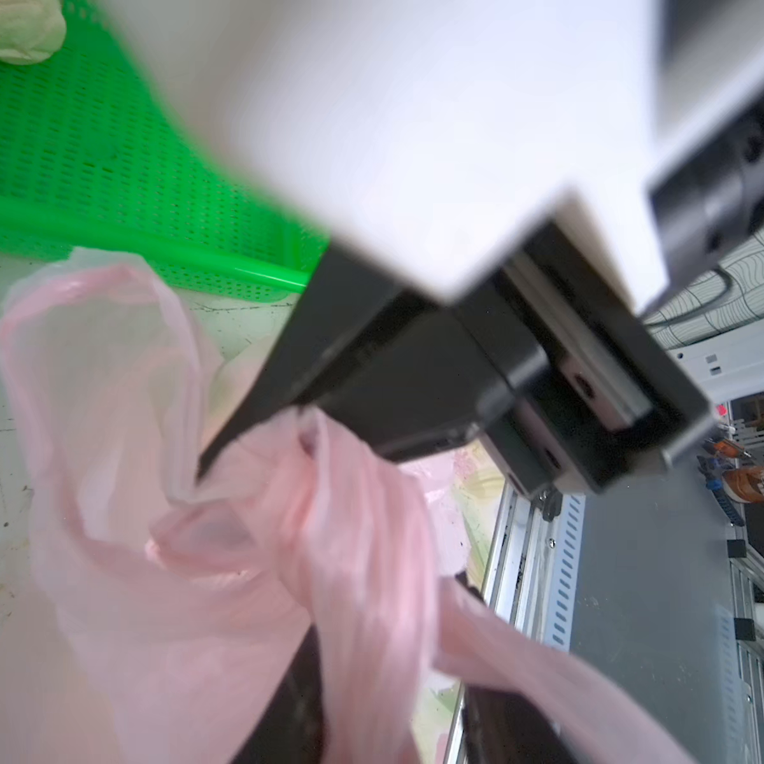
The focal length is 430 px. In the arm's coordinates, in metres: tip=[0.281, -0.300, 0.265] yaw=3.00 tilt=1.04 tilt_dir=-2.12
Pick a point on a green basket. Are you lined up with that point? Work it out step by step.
Green basket: pixel (101, 181)
Going straight down, the gripper lands at: (404, 614)
Offset right in the image ≈ -0.118 m
Offset up in the image ≈ 0.269 m
Image right, in the arm's axes = (cos(yaw), sin(yaw)) = (cos(3.00), sin(3.00)) = (-0.990, 0.141)
Image up, in the arm's axes = (-sin(yaw), cos(yaw)) = (-0.141, -0.990)
Move = offset right × image right + offset up × image up = -0.118 × (-0.990, 0.141) + 0.269 × (-0.141, -0.990) = (0.079, -0.283) m
New position = tip + move = (0.281, -0.300) + (0.079, -0.283) = (0.360, -0.583) m
Distance to move = √(0.079² + (-0.283)²) = 0.294 m
Lined up (within 0.02 m)? 0.294 ≥ 0.02, so no
